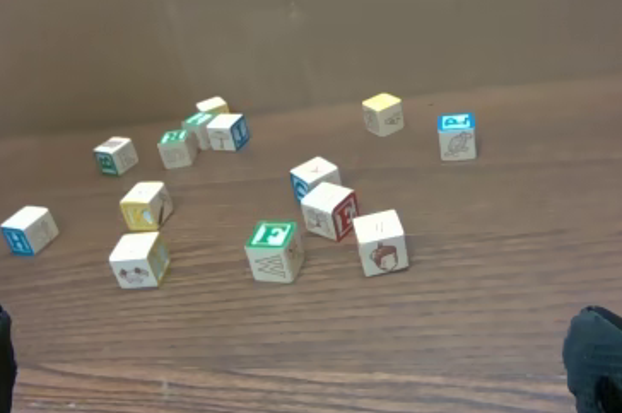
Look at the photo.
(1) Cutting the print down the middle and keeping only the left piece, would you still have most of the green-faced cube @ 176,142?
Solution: yes
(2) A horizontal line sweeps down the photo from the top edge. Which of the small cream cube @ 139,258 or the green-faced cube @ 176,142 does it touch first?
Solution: the green-faced cube
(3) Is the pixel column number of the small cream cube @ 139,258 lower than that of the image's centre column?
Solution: yes
